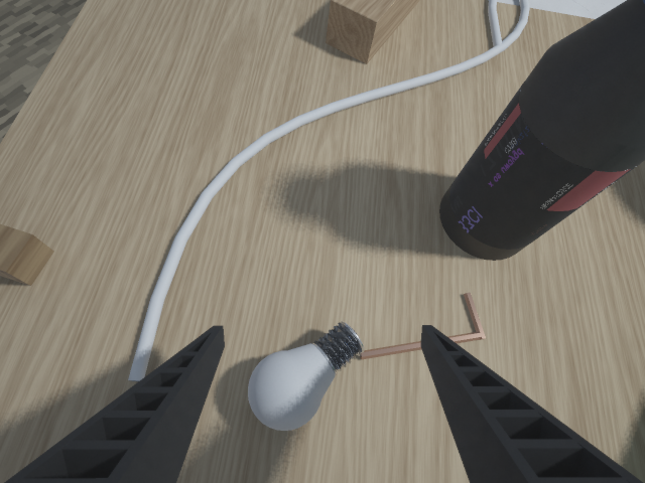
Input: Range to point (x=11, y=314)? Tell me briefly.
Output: The camera sees point (x=11, y=314) at a depth of 177 millimeters.
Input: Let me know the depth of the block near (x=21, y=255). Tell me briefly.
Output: The block near (x=21, y=255) has a depth from the camera of 172 millimeters.
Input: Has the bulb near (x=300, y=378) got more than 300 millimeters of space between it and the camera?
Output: No.
